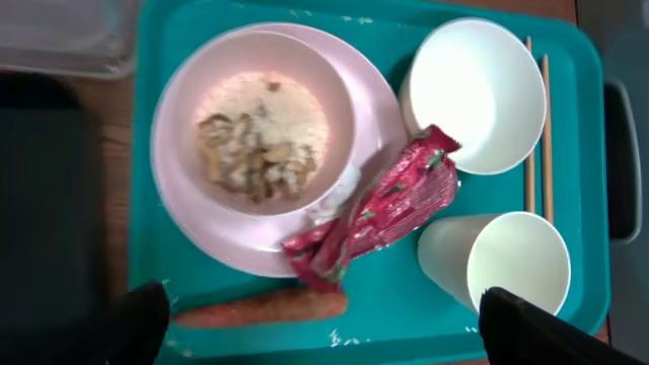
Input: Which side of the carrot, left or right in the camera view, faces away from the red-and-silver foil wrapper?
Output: Left
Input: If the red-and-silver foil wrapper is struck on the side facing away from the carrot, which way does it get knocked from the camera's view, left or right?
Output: Left
